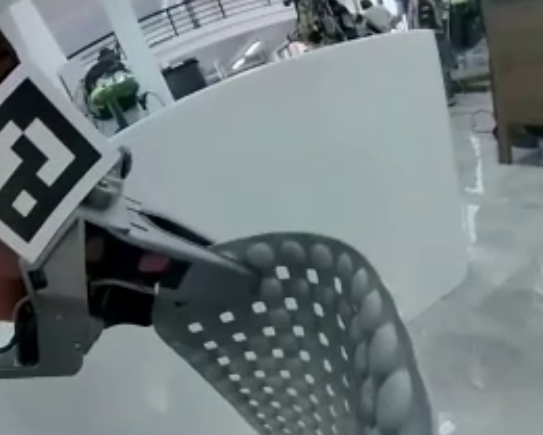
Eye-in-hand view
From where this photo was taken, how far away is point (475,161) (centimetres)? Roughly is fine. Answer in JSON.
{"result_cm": 140}

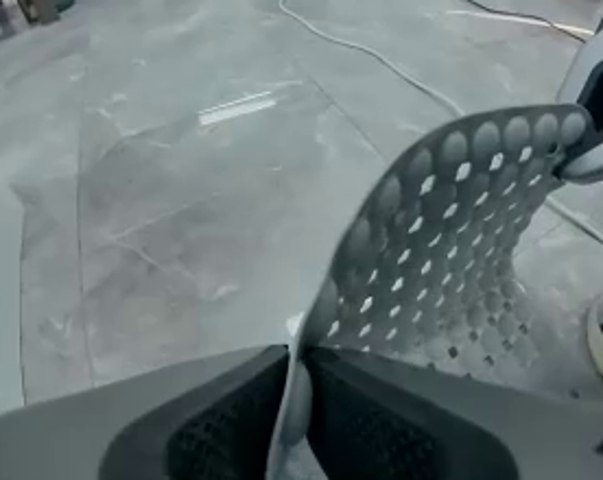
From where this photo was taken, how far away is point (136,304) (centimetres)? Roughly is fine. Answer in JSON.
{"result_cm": 32}

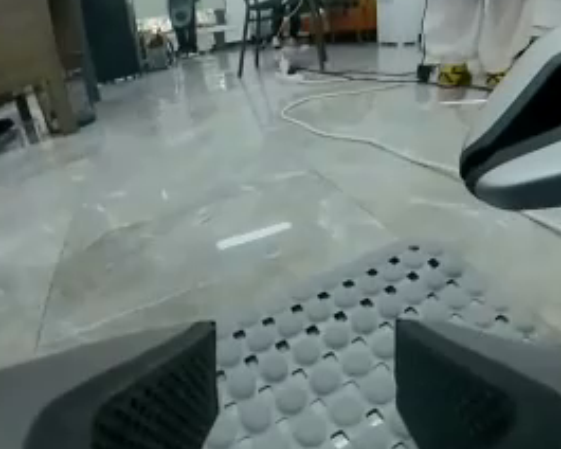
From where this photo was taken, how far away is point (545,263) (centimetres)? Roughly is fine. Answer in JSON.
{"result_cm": 28}

